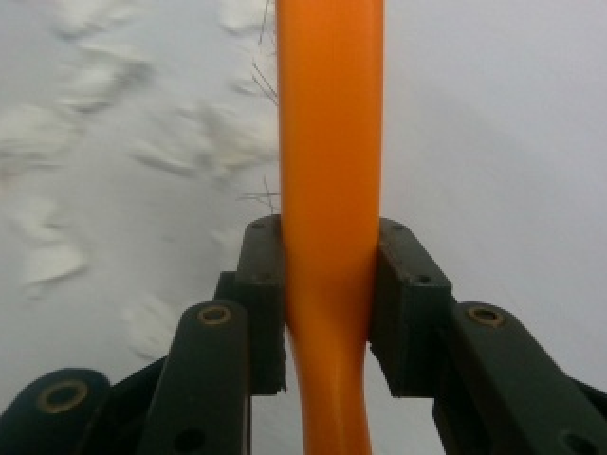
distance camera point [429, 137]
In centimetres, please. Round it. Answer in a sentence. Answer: The camera sees point [429, 137] at a depth of 26 centimetres.
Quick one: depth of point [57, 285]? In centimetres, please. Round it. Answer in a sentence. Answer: From where the picture was taken, point [57, 285] is about 22 centimetres away.
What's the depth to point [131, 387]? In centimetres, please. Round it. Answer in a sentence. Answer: In this image, the depth of point [131, 387] is roughly 6 centimetres.
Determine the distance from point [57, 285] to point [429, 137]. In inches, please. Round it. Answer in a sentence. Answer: Point [57, 285] and point [429, 137] sit about 9 inches from each other.
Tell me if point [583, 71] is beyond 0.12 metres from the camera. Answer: Yes
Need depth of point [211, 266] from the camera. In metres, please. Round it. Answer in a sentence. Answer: Point [211, 266] has a depth from the camera of 0.22 metres.
